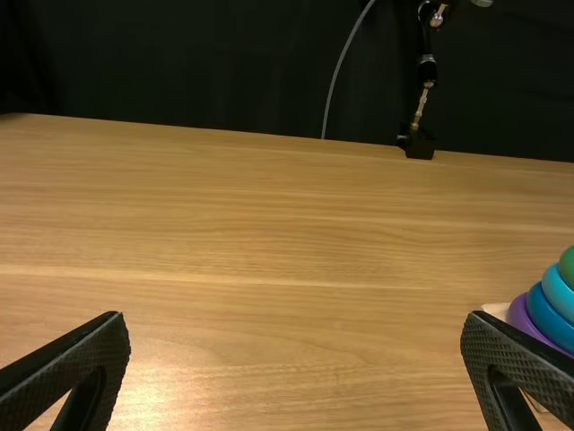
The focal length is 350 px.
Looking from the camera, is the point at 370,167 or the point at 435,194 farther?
the point at 370,167

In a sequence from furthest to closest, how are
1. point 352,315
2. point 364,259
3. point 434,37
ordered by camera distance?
point 434,37 → point 364,259 → point 352,315

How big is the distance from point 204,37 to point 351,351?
548 millimetres

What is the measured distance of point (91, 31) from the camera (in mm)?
574

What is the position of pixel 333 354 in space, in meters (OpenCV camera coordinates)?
(0.032, 0.105, 0.261)

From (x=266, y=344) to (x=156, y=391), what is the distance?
8.0 centimetres

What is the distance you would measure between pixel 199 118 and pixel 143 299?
0.450m

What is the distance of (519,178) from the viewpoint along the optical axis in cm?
57.6

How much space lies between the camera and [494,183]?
545mm

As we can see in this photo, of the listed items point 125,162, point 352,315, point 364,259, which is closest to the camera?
point 352,315

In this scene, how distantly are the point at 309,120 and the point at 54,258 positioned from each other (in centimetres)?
48.7

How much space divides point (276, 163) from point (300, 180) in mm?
56

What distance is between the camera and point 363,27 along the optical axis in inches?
23.34

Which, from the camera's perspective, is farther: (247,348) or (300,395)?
(247,348)

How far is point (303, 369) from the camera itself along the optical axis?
0.248 m

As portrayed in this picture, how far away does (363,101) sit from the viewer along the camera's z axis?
0.656 meters

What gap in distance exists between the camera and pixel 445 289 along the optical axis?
332mm

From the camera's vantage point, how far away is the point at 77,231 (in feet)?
1.127

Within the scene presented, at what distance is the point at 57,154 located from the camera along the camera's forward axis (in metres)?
0.467

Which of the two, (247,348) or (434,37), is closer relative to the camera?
(247,348)

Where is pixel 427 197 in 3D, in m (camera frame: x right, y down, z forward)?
(0.189, -0.023, 0.483)

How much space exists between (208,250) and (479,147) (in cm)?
62.7

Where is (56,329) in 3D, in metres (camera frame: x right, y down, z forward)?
(-0.169, 0.084, 0.252)
